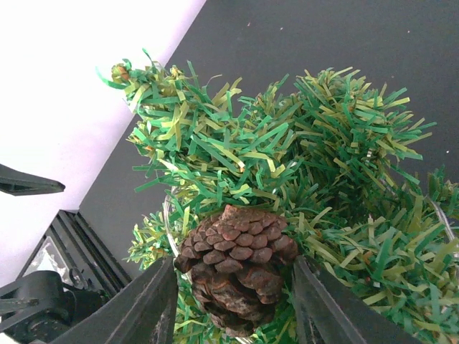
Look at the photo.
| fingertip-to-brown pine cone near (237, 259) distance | 0.4 inches |
